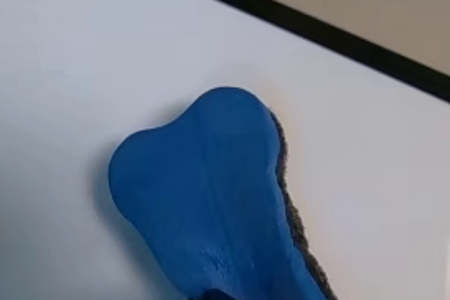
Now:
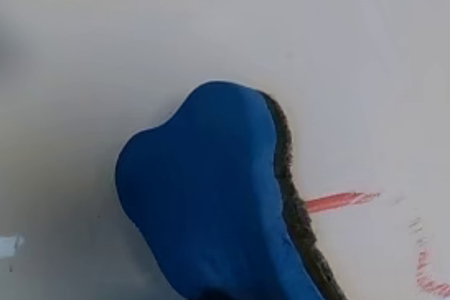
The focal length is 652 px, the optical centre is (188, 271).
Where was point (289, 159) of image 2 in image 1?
moved
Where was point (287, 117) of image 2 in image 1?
moved
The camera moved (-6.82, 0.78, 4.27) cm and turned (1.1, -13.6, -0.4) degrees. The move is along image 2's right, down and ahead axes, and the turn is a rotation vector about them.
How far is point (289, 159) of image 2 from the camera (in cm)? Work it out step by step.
In image 1: it moved, so can't triangulate
Estimated depth ≈ 13.8 cm
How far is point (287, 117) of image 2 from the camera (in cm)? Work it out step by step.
In image 1: it moved, so can't triangulate
Estimated depth ≈ 14.3 cm
